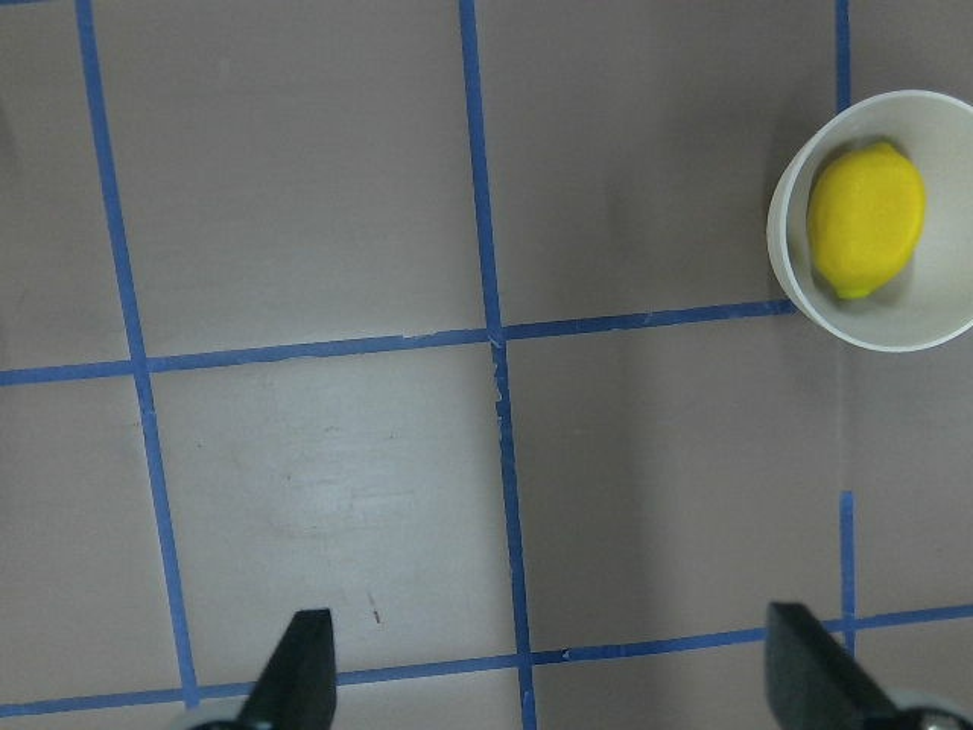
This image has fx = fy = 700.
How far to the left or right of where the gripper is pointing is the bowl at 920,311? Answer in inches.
10.2 inches to the right
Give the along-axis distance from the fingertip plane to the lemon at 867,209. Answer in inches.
roughly 10.8 inches
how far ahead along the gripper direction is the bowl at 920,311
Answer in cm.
roughly 29.9 centimetres
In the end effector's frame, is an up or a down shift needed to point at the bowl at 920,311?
up
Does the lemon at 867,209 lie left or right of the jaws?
right
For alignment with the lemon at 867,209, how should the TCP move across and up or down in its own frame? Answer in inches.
8.2 inches to the right, 4.8 inches up
